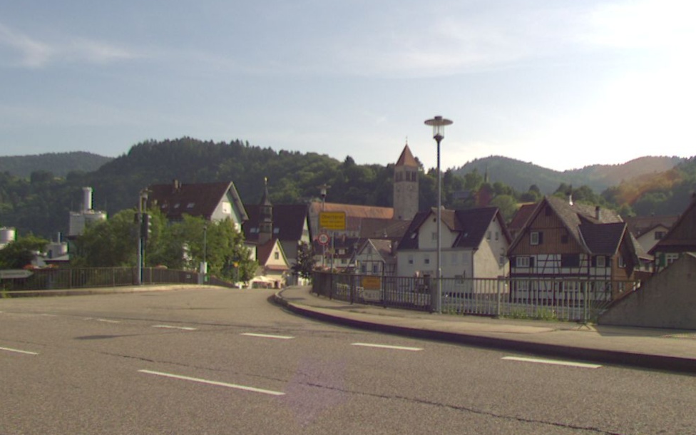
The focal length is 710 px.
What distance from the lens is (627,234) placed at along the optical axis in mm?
73285

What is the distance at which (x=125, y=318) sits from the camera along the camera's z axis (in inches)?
745

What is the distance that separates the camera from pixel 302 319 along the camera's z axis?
18999 millimetres

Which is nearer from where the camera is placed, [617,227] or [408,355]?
[408,355]

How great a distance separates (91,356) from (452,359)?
224 inches

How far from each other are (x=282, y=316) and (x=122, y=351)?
27.1 ft

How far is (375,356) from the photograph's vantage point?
10804 millimetres

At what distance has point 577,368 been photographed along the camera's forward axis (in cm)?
940

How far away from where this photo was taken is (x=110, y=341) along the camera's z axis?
13.6 meters

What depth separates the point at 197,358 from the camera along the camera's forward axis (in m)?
11.0

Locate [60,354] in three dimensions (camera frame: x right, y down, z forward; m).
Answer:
(-4.67, 2.16, 11.79)

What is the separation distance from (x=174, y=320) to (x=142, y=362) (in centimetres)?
761

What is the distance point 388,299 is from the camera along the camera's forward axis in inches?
772

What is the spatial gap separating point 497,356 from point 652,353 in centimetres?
226

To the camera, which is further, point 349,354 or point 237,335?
point 237,335

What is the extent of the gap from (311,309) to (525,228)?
6063cm

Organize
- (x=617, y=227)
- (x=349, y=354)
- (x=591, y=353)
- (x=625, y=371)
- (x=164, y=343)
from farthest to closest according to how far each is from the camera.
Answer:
1. (x=617, y=227)
2. (x=164, y=343)
3. (x=349, y=354)
4. (x=591, y=353)
5. (x=625, y=371)

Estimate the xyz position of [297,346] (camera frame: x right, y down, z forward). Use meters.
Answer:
(-0.86, 2.16, 12.18)

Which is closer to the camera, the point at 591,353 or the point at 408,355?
the point at 591,353

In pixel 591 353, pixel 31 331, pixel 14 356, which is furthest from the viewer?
pixel 31 331

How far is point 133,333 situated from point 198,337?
2.01m

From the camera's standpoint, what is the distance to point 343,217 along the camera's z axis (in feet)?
80.7

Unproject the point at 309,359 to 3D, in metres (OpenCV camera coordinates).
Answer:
(-0.57, 2.08, 10.68)
